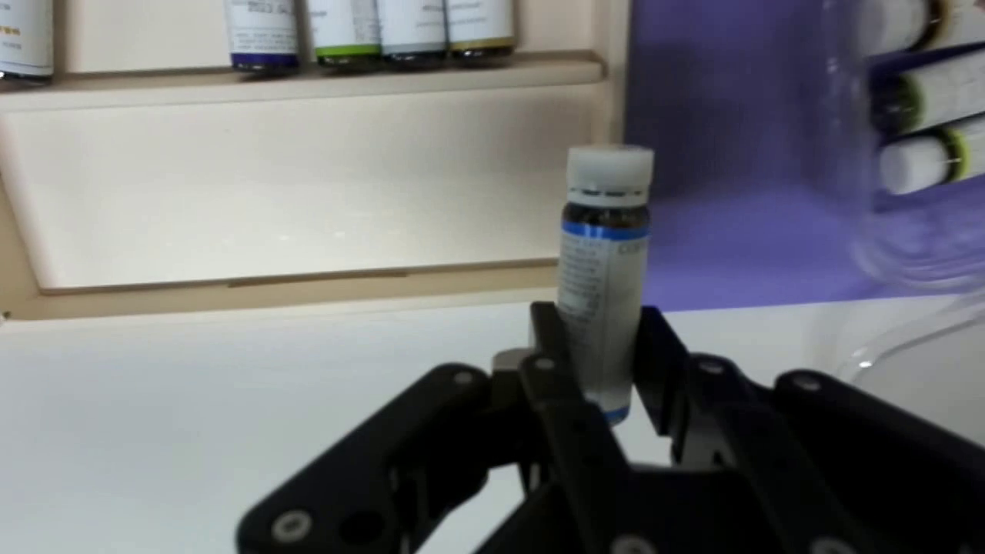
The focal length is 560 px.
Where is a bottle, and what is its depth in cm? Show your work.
Location: (606, 278)
Edge pixels: (558, 281), (642, 287)
Size in pixels = sqrt((642 - 558)^2 + (287 - 281)^2) = 84 px
Real size: about 2.3 cm
Depth = focal length * real size / size in pixels = 560 * 2.3 / 84 = 15.3 cm
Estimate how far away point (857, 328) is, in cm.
27.8
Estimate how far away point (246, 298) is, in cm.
24.9
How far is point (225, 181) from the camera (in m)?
0.24
